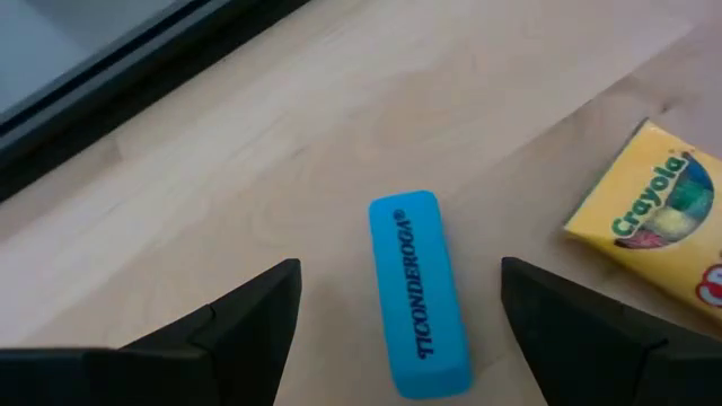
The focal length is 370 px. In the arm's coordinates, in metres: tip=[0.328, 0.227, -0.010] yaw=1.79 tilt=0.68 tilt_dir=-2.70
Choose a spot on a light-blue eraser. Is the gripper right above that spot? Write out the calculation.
Light-blue eraser: at (420, 294)
Spot straight below the gripper: (397, 270)
Gap right in the image ~ 0.007 m
Gap up in the image ~ -0.008 m
Image right, in the arm's axes = (cos(yaw), sin(yaw)) = (cos(1.79), sin(1.79)) = (-0.217, 0.976)
Image up, in the arm's axes = (-sin(yaw), cos(yaw)) = (-0.976, -0.217)
Move = gap right * image right + gap up * image up = 0.007 * (-0.217, 0.976) + (-0.008) * (-0.976, -0.217) = (0.006, 0.009) m
Target = tip + move = (0.328, 0.227) + (0.006, 0.009) = (0.334, 0.236) m
Distance to move = sqrt(0.006**2 + 0.009**2) = 0.011 m
Lined up (within 0.02 m)? 0.011 < 0.02, so yes
